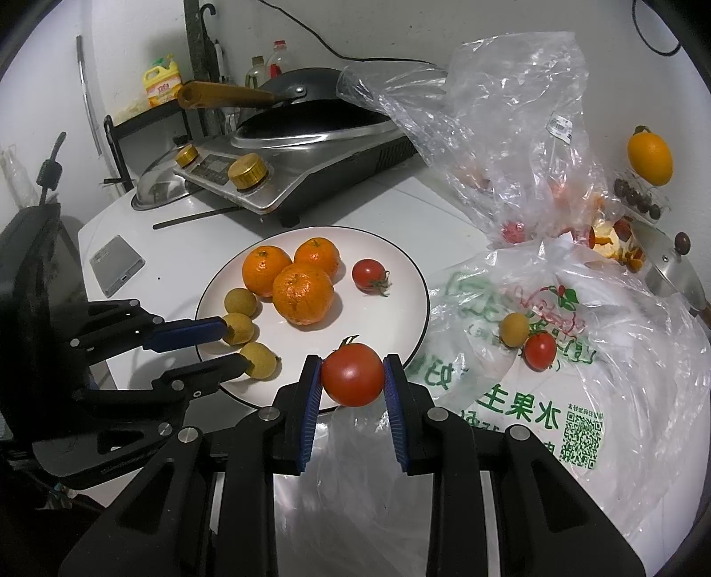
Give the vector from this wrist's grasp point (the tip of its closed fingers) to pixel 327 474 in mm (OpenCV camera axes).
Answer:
(-15, 73, 6)

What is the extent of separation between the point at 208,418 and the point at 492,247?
32.0 cm

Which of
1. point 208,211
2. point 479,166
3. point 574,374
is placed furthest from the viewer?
point 208,211

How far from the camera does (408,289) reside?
0.679 feet

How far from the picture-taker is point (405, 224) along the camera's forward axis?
1.020ft

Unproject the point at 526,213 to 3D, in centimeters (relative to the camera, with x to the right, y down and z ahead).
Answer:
(18.8, -8.3, 24.3)

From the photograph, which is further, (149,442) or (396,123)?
(396,123)

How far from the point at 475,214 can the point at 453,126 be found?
133 mm

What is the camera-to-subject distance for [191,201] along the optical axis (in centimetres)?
40.9

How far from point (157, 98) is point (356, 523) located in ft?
3.875

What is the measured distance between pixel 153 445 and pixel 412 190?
0.398 meters

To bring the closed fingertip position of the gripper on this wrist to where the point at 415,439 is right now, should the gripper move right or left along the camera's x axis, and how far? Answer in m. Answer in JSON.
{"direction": "right", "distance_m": 0.018}

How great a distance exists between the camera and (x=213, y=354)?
17.4 centimetres

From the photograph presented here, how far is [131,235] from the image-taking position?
36.0 cm

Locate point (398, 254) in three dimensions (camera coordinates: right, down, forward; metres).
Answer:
(0.039, -0.030, 0.223)

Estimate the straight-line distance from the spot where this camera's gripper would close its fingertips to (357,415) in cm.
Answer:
5.1

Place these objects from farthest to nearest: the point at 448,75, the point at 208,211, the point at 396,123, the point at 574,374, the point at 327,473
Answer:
1. the point at 208,211
2. the point at 396,123
3. the point at 448,75
4. the point at 574,374
5. the point at 327,473

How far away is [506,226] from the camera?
26.5 centimetres

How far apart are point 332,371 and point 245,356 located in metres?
0.085

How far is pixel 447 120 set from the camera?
1.030ft

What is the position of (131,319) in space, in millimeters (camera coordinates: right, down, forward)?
(-142, 19, 134)

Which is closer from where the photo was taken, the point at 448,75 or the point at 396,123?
the point at 448,75

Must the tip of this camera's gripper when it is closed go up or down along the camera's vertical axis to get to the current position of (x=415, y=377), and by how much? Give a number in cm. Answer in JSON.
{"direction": "down", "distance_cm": 2.4}

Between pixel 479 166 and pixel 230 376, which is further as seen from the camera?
pixel 479 166

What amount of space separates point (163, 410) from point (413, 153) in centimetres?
49.4

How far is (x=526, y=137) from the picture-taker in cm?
21.5

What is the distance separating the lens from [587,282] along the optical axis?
0.157 metres
